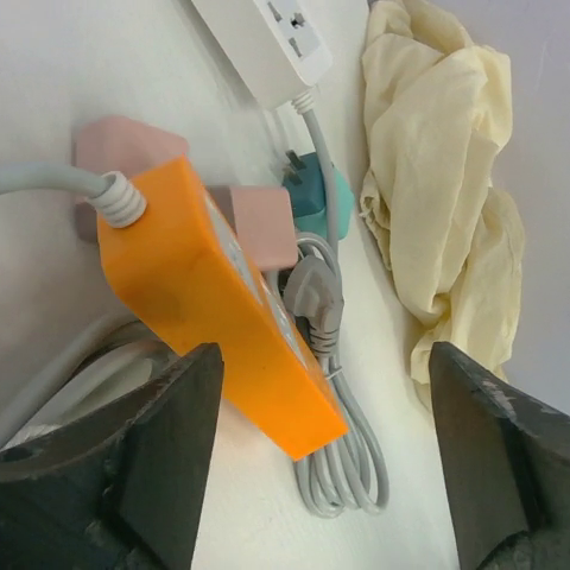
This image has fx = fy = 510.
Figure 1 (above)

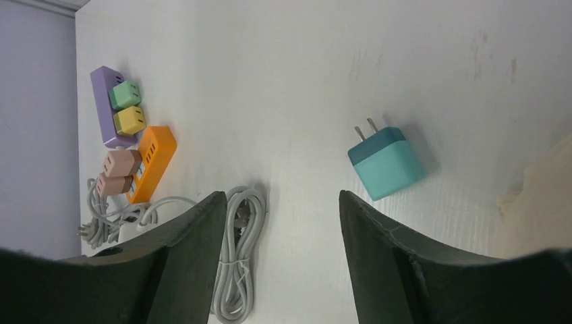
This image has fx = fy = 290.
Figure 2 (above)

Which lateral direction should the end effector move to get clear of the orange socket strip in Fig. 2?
right
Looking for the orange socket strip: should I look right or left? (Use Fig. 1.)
left
